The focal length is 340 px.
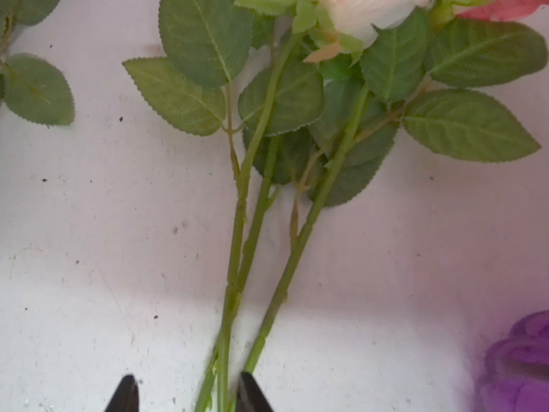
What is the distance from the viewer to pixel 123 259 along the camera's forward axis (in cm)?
16.3

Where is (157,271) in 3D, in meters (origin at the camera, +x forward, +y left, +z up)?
(0.166, 0.059, -0.031)

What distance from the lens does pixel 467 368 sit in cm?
19.1

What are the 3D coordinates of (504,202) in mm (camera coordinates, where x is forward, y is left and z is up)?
(207, -109, 2)

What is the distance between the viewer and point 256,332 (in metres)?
0.172

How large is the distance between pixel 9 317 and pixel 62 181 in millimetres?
71

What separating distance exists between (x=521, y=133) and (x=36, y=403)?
0.249 meters

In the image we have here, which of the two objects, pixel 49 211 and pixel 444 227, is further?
pixel 444 227

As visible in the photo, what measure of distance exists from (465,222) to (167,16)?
6.83 inches

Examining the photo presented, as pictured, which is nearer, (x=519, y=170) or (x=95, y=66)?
(x=95, y=66)

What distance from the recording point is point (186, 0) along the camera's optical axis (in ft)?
0.489

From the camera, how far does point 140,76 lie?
0.482 ft

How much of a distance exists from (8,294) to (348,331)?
0.171m

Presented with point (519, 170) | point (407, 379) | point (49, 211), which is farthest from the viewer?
point (519, 170)

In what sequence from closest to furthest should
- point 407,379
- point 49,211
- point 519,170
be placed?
point 49,211 < point 407,379 < point 519,170

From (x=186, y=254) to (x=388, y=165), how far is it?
113 millimetres

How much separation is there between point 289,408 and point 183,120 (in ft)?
0.447

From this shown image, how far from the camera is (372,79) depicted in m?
0.185

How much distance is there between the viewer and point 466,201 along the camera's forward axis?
8.02 inches

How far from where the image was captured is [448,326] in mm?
192

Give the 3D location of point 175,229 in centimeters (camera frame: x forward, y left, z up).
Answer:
(17.0, 5.2, -1.1)

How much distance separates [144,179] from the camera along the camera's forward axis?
17.0cm
